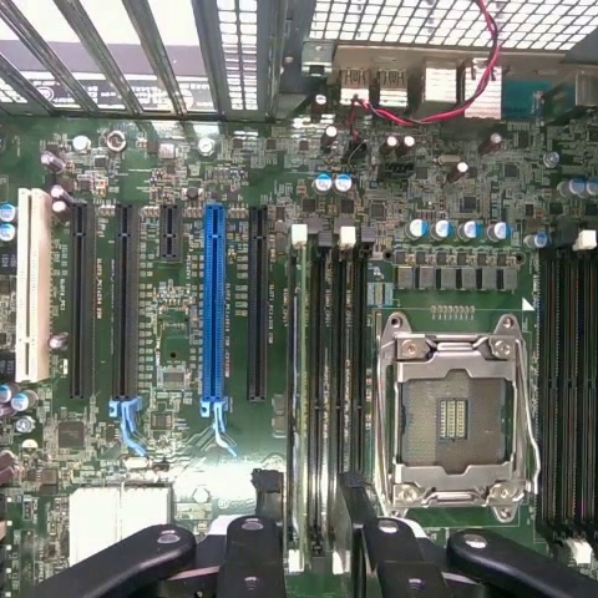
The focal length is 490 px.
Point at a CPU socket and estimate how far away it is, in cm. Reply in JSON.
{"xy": [454, 430], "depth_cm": 23.8}
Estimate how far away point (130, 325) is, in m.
0.229
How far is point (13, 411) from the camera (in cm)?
22.4
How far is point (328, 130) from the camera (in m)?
0.225
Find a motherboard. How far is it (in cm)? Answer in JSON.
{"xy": [218, 302], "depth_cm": 22.8}
